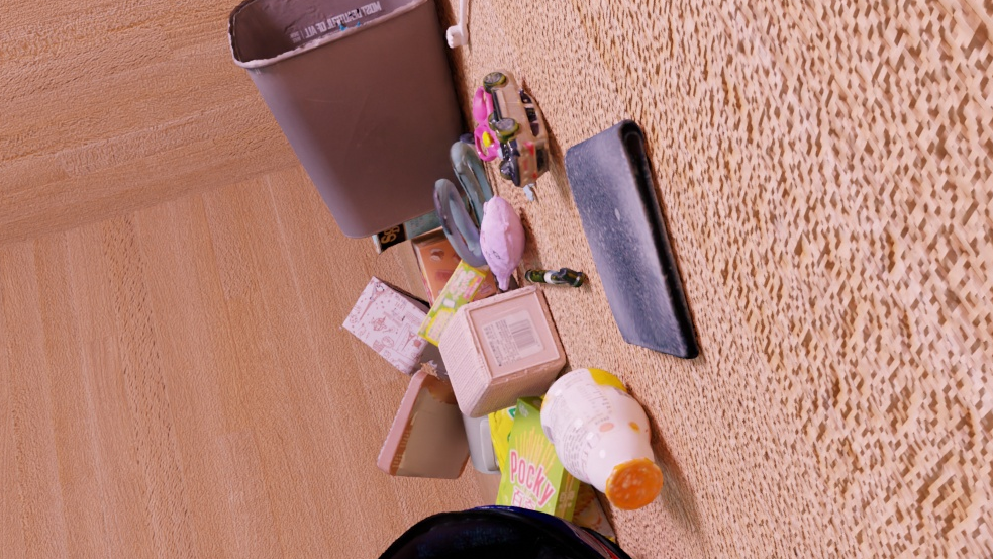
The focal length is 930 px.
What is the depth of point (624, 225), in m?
0.478
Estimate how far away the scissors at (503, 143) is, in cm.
74.7
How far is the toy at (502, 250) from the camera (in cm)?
81.5
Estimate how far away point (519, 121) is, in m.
0.612
